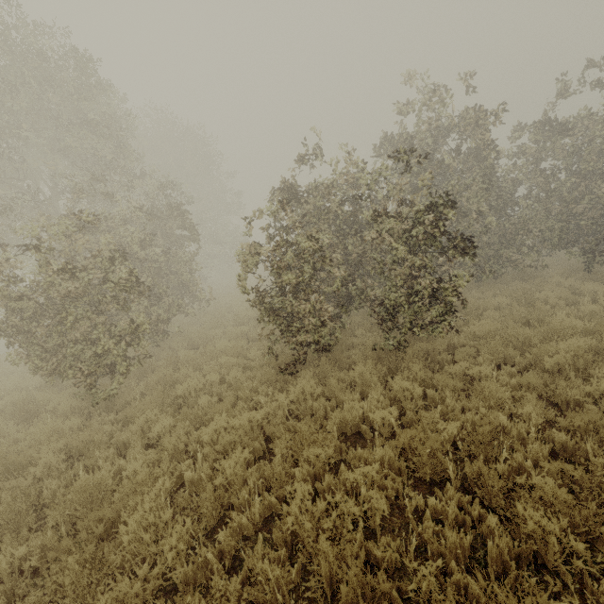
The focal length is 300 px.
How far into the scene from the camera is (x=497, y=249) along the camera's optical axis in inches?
462

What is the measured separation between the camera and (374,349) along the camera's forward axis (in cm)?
681

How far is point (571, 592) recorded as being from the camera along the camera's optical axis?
2680mm

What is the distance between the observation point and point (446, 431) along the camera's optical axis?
4.59 m

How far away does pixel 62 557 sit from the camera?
10.2 ft

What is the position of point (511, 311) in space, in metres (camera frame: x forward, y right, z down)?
(8.93, 6.21, 0.29)

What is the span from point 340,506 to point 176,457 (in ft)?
9.81

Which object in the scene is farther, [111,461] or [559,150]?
[559,150]

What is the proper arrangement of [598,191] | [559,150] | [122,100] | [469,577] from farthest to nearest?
1. [122,100]
2. [559,150]
3. [598,191]
4. [469,577]

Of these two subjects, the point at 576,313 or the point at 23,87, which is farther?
the point at 23,87

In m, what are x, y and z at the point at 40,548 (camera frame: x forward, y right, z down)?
(3.74, -3.25, 3.06)

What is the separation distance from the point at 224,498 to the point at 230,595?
117 centimetres

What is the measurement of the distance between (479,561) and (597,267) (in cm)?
1376

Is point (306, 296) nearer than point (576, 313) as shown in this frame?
Yes

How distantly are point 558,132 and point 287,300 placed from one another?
10935mm

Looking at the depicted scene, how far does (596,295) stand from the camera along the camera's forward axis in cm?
890

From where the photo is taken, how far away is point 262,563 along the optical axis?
124 inches

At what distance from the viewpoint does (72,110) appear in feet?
39.0

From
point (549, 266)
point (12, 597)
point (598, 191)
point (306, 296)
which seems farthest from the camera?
point (549, 266)

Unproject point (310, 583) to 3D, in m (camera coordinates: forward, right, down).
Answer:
(2.80, 0.08, 2.61)

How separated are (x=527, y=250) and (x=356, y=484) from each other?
11629 mm

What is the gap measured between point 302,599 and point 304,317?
4763mm

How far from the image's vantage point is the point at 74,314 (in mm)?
6527
